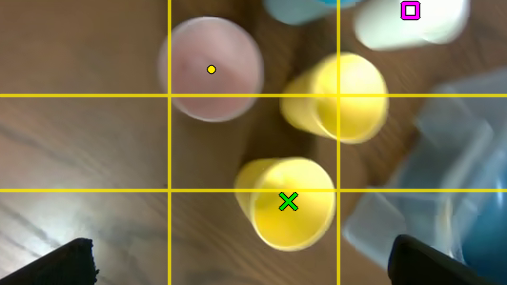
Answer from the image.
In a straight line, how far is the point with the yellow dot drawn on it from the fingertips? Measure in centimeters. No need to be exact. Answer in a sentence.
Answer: Distance from the fingertips to the point with the yellow dot drawn on it: 24 centimetres.
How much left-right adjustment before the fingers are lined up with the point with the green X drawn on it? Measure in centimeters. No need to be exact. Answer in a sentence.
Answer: The TCP must translate sideways to align with the point with the green X drawn on it, by 6 centimetres right.
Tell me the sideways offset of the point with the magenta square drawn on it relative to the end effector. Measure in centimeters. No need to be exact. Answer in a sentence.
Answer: Centering the tool tip on the point with the magenta square drawn on it calls for a sideways translation of 16 centimetres right.
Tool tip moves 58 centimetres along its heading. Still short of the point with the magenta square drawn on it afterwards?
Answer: No
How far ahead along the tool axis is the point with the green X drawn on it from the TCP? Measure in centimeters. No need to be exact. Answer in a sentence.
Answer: The forward distance from the fingertips along the gripper's axis to the point with the green X drawn on it is 19 centimetres.
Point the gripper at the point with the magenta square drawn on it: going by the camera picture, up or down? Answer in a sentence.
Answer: Going by the hand-eye camera, the hand must shift toward the point with the magenta square drawn on it up.
